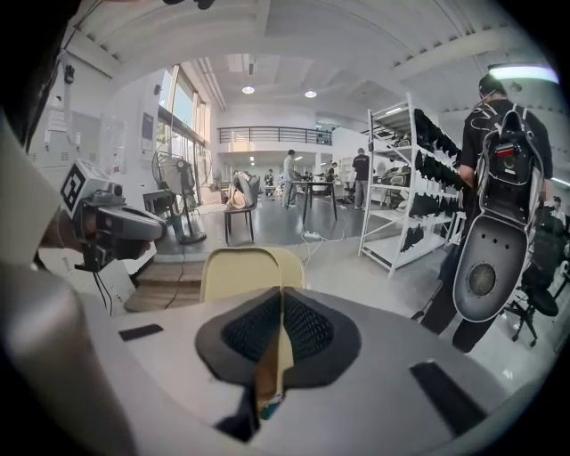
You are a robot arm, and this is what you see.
**Question:** how much behind the container at pixel <240, 272> is point <359, 207>
In metres, please. Reply in plain English.
**Answer:** Around 3.31 metres, I think.

**Question:** Estimate how far from the lens point <332, 260> is. In metres, please. Reply in plain English.
**Answer:** Somewhere near 1.72 metres.

**Question:** I need the actual distance from the container at pixel <240, 272> to point <176, 277>, not the on-screen one. In metres, please. Reply in plain English.
**Answer:** It's about 1.50 metres.

**Question:** Which of point <341, 135> and point <176, 277> is at the front, depth-wise? Reply in plain English.
**Answer:** Going with point <176, 277>.

